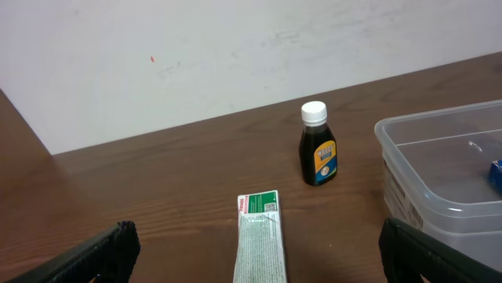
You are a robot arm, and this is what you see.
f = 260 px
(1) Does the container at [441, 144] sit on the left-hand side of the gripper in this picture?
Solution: Nope
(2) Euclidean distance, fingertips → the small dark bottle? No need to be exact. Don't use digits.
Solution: Two hundred thirty-seven millimetres
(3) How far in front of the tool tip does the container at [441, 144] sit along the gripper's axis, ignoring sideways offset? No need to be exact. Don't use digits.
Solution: One hundred seventy-nine millimetres
